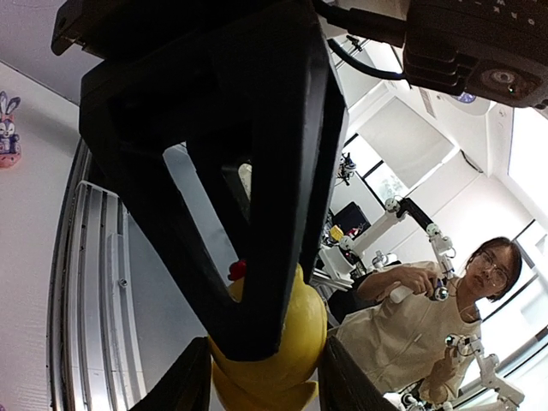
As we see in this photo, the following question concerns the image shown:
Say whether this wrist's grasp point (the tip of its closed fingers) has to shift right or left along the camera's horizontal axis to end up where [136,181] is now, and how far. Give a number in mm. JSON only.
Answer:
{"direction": "left", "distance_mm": 31}

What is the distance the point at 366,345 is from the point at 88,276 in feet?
2.849

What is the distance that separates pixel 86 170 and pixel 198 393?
472 millimetres

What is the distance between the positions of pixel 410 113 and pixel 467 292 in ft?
13.892

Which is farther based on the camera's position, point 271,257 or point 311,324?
point 311,324

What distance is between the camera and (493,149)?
282.5 centimetres

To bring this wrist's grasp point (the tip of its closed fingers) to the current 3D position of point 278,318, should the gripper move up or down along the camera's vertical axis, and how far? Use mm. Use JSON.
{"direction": "up", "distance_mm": 25}

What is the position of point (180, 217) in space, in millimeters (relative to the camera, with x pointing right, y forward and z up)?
(-22, 72, -4)

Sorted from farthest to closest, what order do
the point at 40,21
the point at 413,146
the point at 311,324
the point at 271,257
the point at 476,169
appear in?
the point at 413,146
the point at 476,169
the point at 40,21
the point at 311,324
the point at 271,257

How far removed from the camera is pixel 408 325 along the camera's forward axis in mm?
800

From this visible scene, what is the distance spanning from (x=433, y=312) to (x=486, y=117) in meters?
2.982

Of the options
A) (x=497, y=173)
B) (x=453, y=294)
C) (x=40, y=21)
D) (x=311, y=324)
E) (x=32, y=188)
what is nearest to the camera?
(x=311, y=324)

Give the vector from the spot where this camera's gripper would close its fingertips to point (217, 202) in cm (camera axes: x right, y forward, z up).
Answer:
(-1.9, 2.2, 5.2)

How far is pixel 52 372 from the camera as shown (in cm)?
20.4

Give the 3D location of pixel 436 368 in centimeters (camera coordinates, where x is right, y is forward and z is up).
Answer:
(54.8, 71.6, -54.0)

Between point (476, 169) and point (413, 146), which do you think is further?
point (413, 146)

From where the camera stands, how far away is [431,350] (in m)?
0.738

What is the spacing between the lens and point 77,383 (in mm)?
213

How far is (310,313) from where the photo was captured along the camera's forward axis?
0.275ft

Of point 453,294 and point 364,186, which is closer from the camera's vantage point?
point 453,294

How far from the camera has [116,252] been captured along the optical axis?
375 mm

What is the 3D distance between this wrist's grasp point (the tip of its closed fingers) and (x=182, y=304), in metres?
0.363

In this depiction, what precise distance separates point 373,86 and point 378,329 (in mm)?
4307

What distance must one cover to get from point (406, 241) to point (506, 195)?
1632 millimetres

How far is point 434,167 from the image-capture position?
380.4cm

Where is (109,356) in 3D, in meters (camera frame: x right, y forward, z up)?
(-0.176, 0.263, -0.176)

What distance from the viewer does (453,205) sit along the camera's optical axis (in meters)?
3.497
